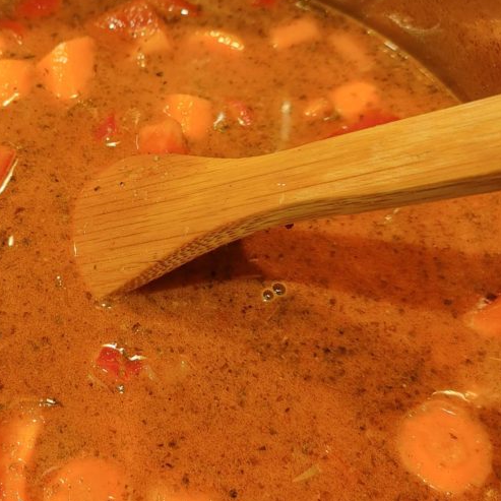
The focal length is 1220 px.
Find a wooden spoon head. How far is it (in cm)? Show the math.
Pixel: (138, 222)
Endpoints: (83, 283), (195, 157)
Size in the image = sqrt((195 - 83)**2 + (283 - 157)**2) = 169 px
True size ~ 5.0 cm
Depth = focal length * true size / size in the image = 1220 * 5.0 / 169 = 36.1 cm
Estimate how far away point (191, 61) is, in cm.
43.3
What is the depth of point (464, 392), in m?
0.36
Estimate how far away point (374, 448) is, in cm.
34.8
